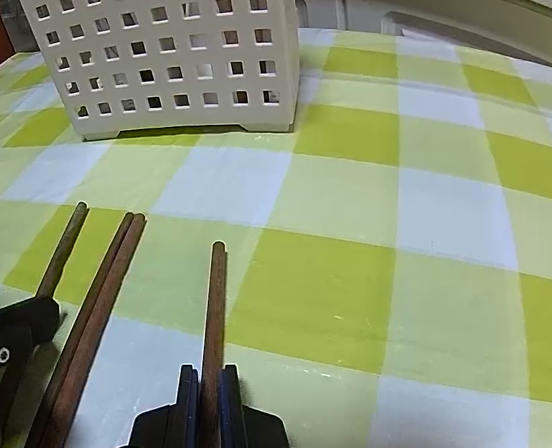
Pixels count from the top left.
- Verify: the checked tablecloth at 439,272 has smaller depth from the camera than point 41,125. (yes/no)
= Yes
